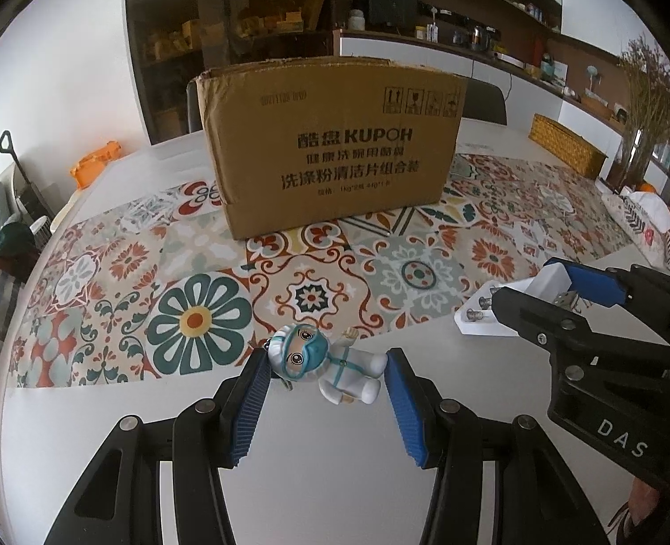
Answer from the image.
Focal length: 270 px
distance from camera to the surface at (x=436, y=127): 9 inches
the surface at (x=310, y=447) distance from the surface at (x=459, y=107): 12 inches
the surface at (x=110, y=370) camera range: 6 inches
